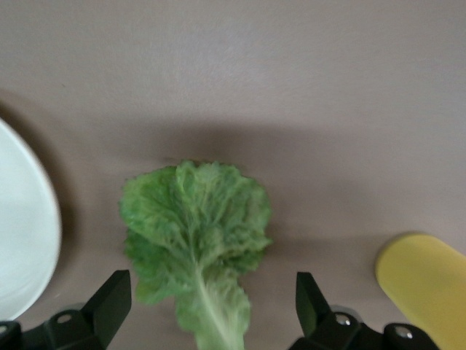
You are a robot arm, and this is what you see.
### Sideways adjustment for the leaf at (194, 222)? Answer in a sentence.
The off-center distance of the leaf from the gripper centerline is 1.9 centimetres to the left.

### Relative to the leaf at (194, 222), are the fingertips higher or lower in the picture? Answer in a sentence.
The fingertips are lower in the picture.

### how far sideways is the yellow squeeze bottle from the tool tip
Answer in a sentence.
The lateral shift required before the jaws line up with the yellow squeeze bottle is 14.0 centimetres to the right.

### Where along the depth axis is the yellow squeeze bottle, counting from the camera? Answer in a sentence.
The yellow squeeze bottle has a depth from the camera of 19.1 centimetres.

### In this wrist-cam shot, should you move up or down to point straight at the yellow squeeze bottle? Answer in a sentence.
In the gripper's camera frame, the direction toward the yellow squeeze bottle is down.

